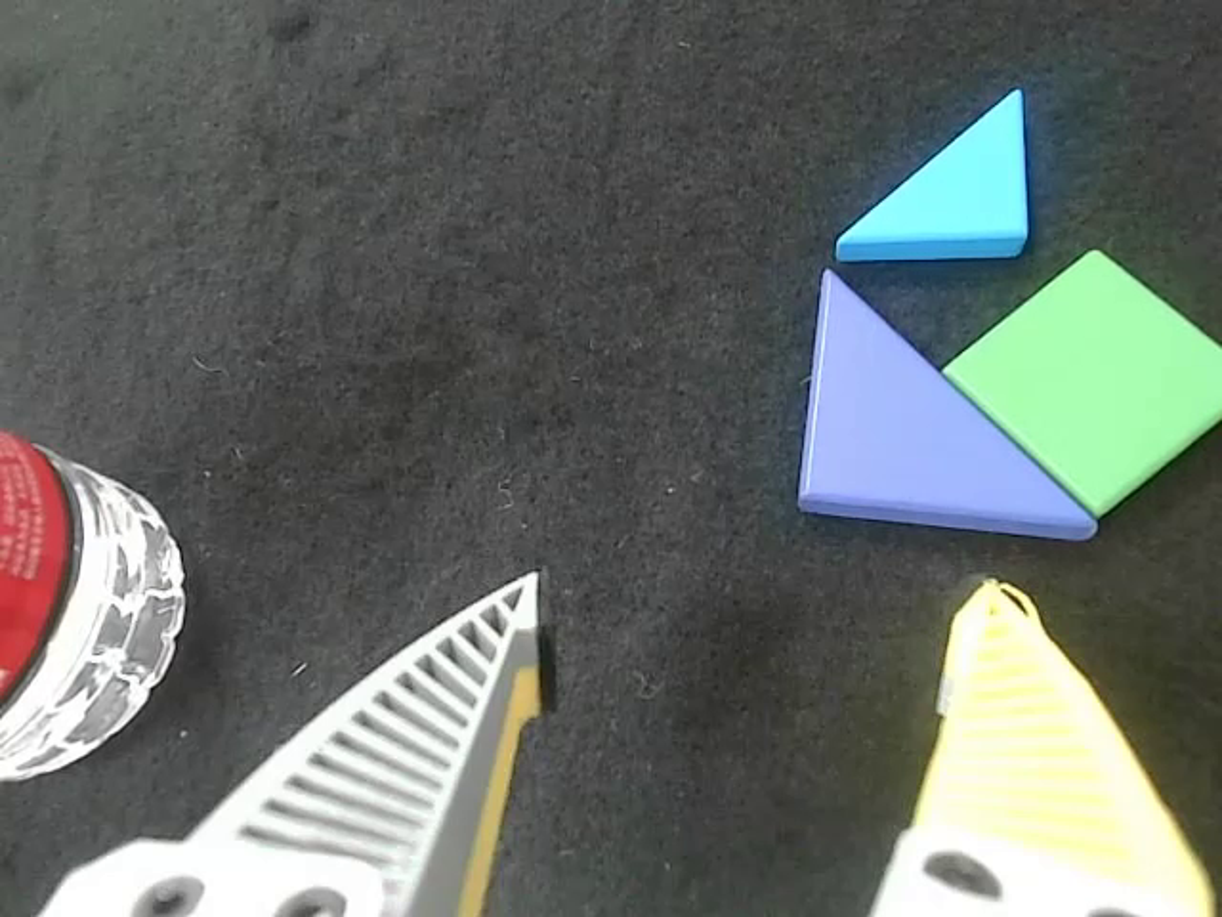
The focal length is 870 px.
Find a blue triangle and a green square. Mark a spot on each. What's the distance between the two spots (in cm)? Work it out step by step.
Blue triangle: pixel (955, 201), depth: about 16.3 cm
Green square: pixel (1089, 373), depth: about 14.5 cm
Offset across the image: about 3.7 cm
Depth offset = 16.3 - 14.5 = 1.8 cm
Distance = sqrt(offset across the image^2 + depth offset^2) = sqrt(3.7^2 + 1.8^2) = 4.1 cm
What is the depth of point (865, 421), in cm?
15.0
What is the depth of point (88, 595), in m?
0.146
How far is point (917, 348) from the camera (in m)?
0.164
